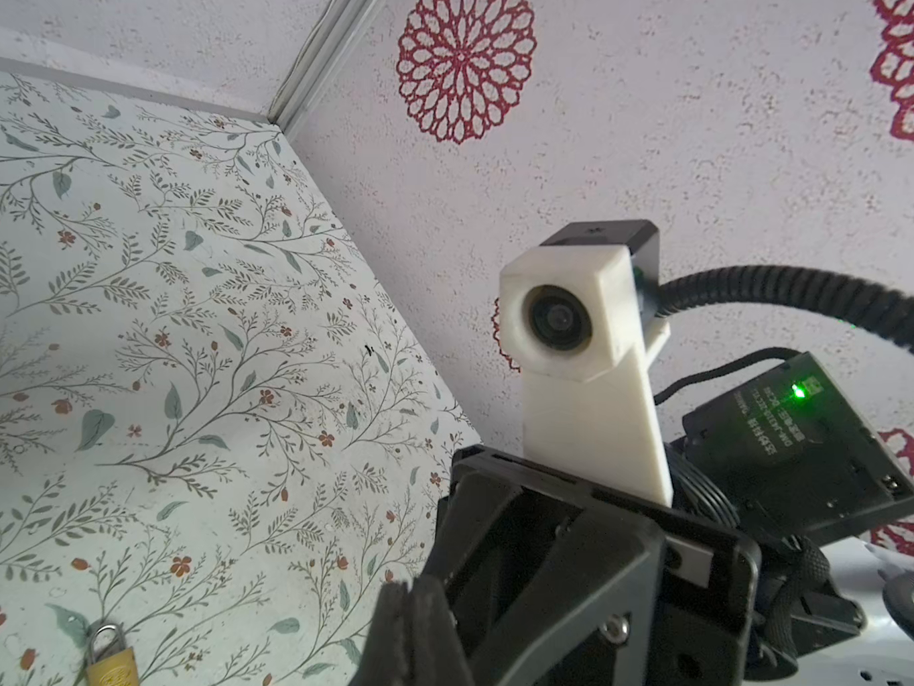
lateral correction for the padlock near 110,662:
left 0.176 metres
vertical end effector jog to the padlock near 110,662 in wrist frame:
down 0.190 metres
